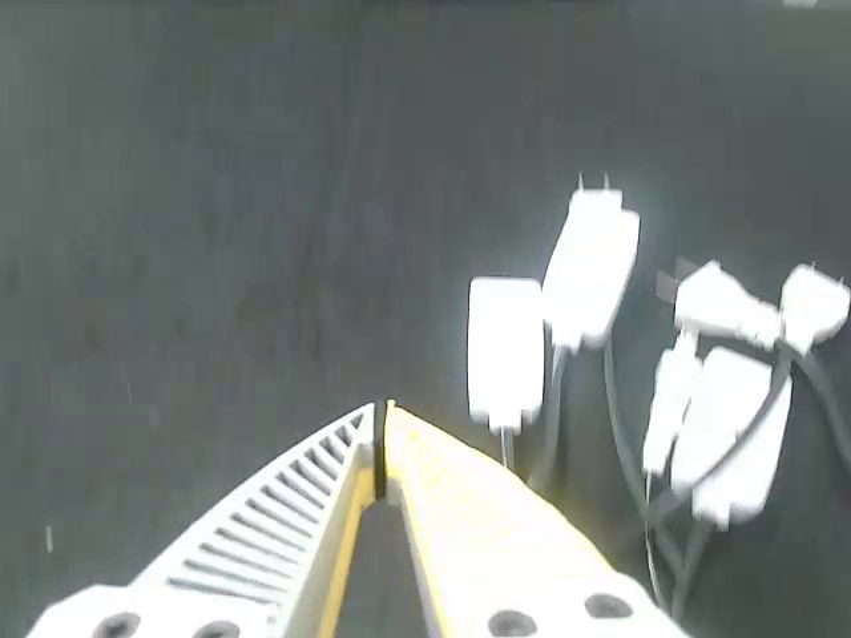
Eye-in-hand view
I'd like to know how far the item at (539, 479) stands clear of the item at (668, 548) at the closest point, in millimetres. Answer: 16 mm
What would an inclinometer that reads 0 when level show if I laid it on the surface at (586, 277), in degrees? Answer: 10°
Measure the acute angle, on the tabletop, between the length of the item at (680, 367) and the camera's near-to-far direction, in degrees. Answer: 29°
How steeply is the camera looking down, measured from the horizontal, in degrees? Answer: 58°
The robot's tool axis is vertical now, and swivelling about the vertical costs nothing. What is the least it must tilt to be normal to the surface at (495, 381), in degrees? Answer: 11°
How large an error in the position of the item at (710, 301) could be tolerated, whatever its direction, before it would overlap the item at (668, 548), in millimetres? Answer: 33 mm
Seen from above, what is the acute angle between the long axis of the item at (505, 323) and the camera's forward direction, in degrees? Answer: 8°
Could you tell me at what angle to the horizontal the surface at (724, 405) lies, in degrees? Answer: 10°
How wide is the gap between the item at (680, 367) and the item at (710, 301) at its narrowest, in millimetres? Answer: 11 mm
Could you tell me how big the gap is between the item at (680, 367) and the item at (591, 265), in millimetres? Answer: 23 mm
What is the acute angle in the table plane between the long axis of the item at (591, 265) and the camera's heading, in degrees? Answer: 21°
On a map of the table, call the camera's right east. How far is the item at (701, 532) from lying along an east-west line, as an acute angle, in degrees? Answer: 60°
